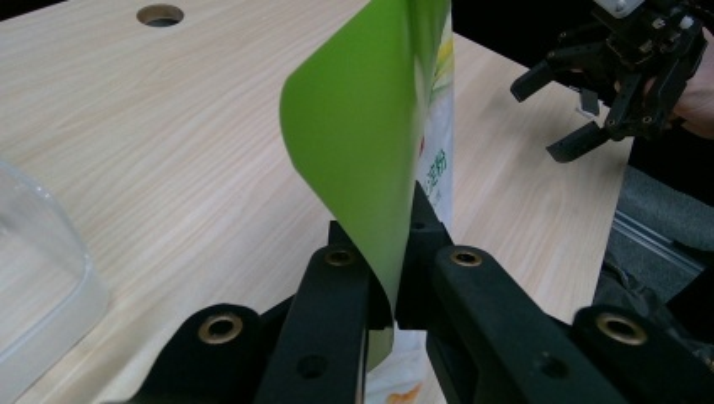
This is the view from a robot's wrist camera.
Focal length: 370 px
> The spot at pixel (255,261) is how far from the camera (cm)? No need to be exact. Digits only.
26
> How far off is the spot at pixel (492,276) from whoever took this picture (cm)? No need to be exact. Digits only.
7
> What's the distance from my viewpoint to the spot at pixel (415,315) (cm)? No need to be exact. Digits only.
9
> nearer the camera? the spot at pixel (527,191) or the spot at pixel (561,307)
spot at pixel (561,307)
